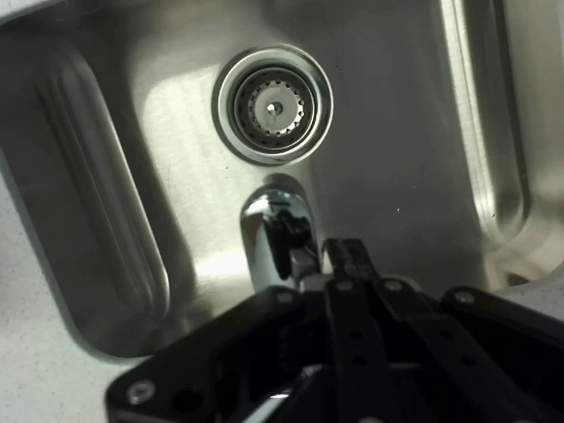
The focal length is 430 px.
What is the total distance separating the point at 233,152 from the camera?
0.46 metres

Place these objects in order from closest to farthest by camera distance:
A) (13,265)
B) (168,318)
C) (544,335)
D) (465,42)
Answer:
(544,335) → (13,265) → (465,42) → (168,318)

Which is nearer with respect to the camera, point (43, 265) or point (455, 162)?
point (43, 265)

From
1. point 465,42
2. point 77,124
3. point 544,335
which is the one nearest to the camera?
point 544,335

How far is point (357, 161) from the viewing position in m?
0.45

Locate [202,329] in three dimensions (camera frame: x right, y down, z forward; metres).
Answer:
(-0.020, 0.030, 0.106)

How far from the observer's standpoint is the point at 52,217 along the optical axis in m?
0.36

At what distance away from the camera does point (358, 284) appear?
130 millimetres

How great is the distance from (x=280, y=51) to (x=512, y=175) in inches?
9.64

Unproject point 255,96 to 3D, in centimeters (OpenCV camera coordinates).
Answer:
(-2.8, -12.0, 44.9)

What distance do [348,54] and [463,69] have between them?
0.341 feet

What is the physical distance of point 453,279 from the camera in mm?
433

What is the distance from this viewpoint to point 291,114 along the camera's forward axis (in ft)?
1.49

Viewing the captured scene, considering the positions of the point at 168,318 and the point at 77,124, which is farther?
the point at 168,318

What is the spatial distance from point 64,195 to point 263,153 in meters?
0.20

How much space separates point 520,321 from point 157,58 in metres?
0.41

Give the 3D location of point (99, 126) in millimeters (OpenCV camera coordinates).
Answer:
(-186, -87, 432)

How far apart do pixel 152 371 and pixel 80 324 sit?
301mm

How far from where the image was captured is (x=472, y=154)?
41.9cm

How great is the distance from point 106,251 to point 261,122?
20.8cm

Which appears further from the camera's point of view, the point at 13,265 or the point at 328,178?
the point at 328,178

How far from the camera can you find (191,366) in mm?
93

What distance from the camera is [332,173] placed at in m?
0.46
